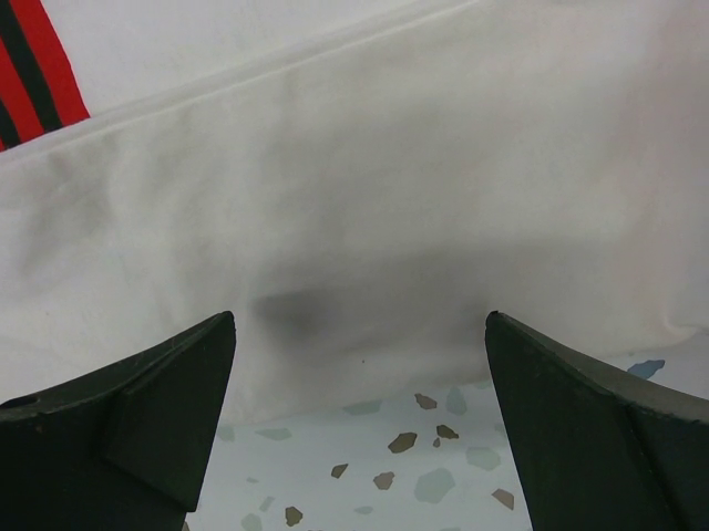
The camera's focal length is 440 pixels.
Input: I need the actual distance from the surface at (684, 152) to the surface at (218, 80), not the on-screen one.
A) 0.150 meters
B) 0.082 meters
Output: A
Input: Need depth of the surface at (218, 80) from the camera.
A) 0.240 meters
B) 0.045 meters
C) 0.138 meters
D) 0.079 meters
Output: C
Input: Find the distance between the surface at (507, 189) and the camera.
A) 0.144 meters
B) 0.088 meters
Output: A
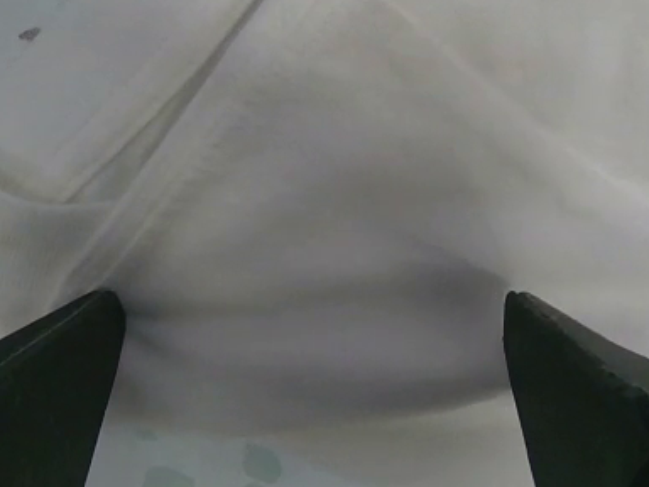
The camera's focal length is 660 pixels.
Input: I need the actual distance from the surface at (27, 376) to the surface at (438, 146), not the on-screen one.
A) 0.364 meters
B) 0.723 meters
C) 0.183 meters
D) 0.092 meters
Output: D
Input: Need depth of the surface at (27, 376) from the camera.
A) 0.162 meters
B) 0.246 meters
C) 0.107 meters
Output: C
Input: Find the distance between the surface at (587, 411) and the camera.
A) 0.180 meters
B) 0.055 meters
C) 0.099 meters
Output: C
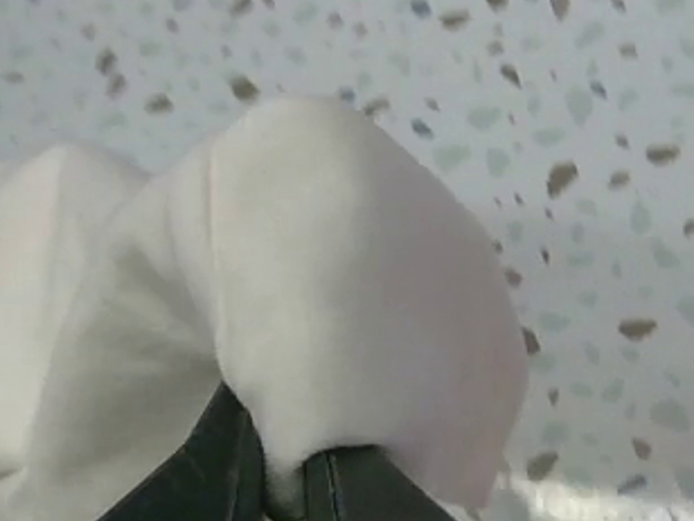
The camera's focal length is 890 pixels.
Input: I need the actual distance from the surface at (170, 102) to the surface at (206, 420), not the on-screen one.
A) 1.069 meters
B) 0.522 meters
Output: B
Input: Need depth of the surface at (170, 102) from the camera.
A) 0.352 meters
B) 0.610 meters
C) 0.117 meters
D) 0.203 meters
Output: B
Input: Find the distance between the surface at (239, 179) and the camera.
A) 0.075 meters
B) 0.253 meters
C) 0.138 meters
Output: C
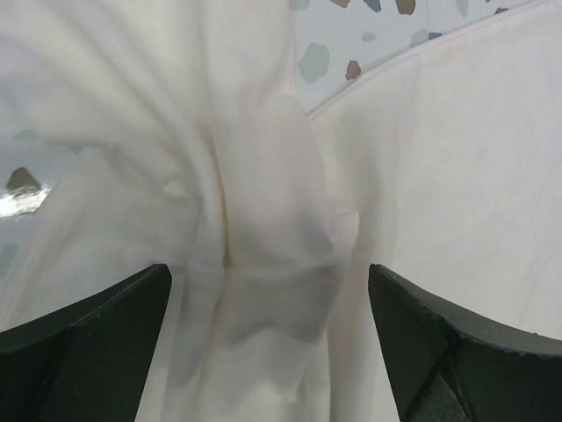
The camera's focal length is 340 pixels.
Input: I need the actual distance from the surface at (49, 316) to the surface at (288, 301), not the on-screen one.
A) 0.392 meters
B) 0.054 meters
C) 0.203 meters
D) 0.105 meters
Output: D
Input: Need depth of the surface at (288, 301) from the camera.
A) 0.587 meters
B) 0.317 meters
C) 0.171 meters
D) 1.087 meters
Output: C
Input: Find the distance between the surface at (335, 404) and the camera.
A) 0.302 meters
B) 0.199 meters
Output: B
